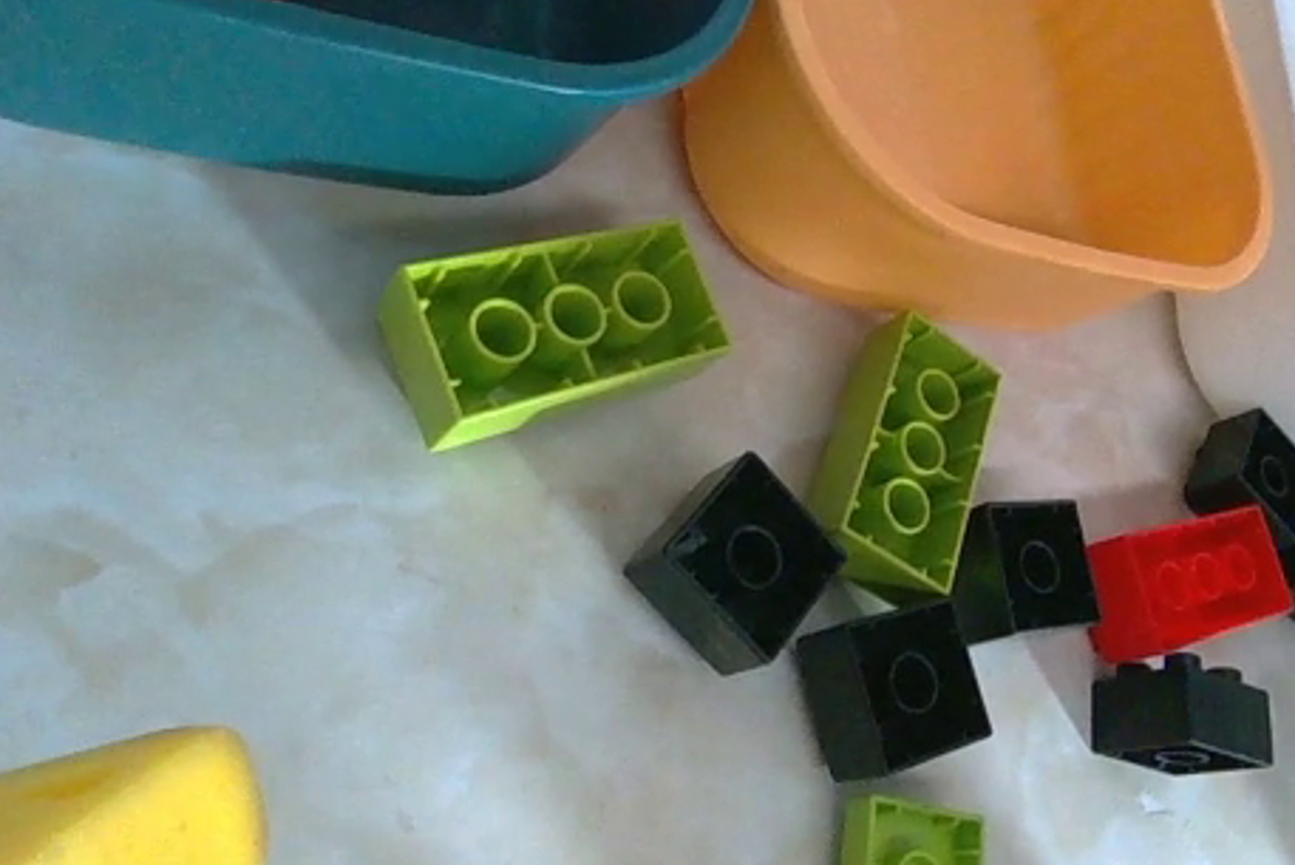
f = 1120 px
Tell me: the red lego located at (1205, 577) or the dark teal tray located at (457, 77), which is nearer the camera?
The dark teal tray, it seems.

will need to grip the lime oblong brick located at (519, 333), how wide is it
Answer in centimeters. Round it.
roughly 3 centimeters

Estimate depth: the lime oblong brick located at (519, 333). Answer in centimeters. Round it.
22 centimeters.

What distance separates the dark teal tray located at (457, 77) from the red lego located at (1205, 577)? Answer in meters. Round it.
It's about 0.23 meters.

